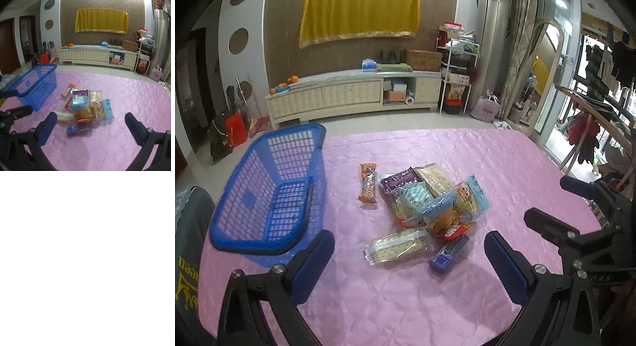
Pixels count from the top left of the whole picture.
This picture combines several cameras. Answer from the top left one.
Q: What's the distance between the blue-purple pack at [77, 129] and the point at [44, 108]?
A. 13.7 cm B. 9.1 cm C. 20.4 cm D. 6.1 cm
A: C.
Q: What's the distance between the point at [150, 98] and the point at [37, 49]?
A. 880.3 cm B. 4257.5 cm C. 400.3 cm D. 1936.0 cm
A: C.
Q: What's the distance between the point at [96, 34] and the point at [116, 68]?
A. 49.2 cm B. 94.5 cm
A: B.
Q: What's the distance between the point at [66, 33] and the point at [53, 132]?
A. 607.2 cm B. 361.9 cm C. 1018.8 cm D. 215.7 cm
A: D.
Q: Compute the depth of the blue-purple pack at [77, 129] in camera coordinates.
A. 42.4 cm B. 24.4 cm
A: B.
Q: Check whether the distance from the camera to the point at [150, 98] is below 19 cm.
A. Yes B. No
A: B.
